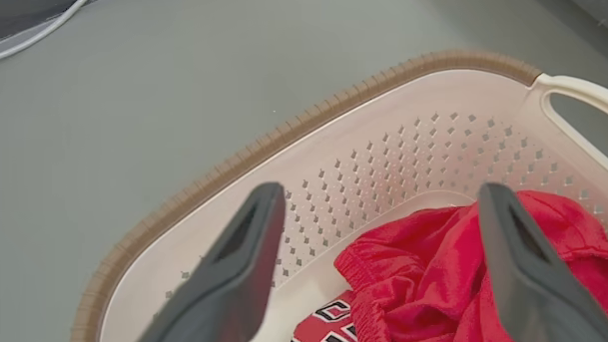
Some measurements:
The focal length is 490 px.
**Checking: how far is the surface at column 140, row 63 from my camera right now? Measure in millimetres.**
The range from the camera to the surface at column 140, row 63 is 438 millimetres.

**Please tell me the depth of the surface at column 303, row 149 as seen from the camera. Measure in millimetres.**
In camera coordinates, the surface at column 303, row 149 has a depth of 258 millimetres.

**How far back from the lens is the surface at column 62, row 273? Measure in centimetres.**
Along the camera's viewing axis, the surface at column 62, row 273 is 34.8 centimetres out.

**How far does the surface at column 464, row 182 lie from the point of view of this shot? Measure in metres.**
From the viewpoint of this photo, the surface at column 464, row 182 is 0.331 metres away.

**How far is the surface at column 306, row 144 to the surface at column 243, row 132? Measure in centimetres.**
The distance from the surface at column 306, row 144 to the surface at column 243, row 132 is 14.9 centimetres.

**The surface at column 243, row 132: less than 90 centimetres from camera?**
Yes.

